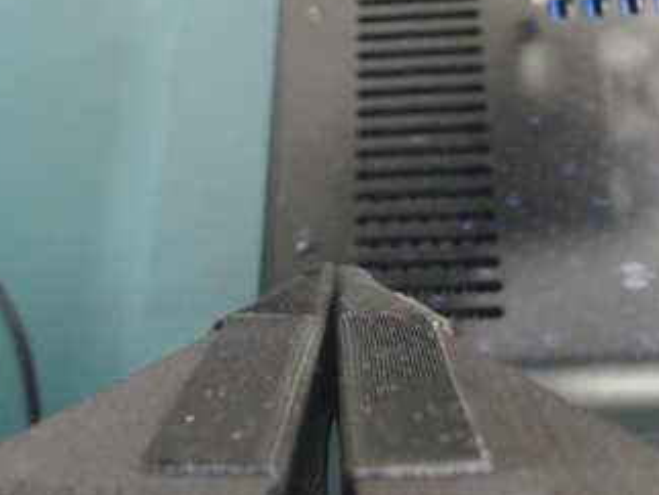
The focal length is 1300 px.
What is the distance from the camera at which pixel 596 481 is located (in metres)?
0.091

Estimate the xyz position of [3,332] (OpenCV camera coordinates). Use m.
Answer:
(-0.123, 0.032, 0.494)

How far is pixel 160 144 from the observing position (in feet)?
1.797

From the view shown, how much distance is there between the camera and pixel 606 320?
0.245 meters

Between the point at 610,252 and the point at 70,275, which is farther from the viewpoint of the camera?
the point at 70,275

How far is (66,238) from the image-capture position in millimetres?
520

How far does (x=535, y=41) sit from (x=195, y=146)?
27.2cm

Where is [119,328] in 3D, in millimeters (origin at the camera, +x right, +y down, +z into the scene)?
(-79, 30, 491)

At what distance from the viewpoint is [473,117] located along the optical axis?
28.0cm

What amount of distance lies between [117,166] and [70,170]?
0.77 inches

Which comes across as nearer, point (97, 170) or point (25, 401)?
point (25, 401)

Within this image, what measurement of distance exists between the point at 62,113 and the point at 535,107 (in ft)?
1.073

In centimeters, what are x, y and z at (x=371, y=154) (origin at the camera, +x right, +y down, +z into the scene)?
(0.9, -2.0, 27.8)

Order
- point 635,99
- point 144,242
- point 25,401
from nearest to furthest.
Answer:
1. point 635,99
2. point 25,401
3. point 144,242

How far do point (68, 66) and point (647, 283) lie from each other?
387mm

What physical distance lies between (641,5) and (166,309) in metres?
0.249

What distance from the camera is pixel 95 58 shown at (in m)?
0.585

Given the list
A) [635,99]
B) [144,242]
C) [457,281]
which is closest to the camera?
[457,281]

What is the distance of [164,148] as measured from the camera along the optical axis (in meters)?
0.547

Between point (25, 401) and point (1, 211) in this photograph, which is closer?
point (25, 401)

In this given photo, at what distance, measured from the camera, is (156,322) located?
49.1 cm

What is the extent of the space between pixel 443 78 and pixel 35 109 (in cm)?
32.0

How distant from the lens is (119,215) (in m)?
0.525
